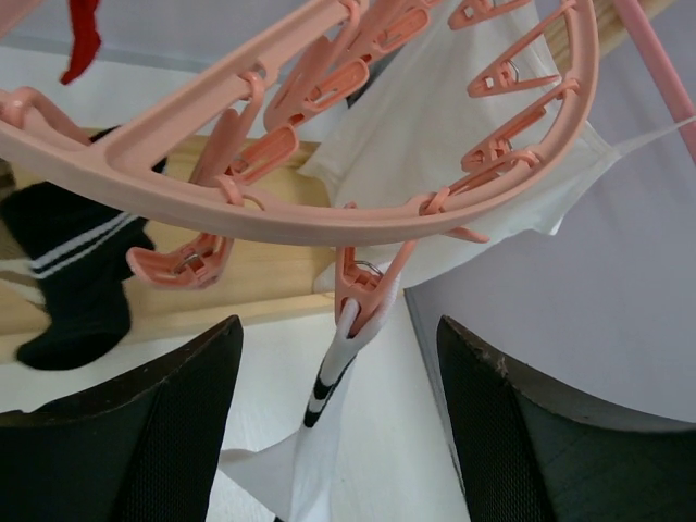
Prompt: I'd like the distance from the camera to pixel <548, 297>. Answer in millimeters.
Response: 493 millimeters.

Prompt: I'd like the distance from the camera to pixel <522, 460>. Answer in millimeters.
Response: 79 millimeters.

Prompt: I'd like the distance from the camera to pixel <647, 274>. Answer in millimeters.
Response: 406 millimeters.

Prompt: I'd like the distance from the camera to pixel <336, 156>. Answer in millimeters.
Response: 578 millimeters.

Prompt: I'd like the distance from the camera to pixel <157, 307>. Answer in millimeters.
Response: 480 millimeters.

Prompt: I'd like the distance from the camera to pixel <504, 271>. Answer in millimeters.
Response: 541 millimeters.

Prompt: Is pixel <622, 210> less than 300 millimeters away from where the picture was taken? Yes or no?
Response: No.

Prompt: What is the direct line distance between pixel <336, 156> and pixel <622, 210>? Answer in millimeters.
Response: 342 millimeters.

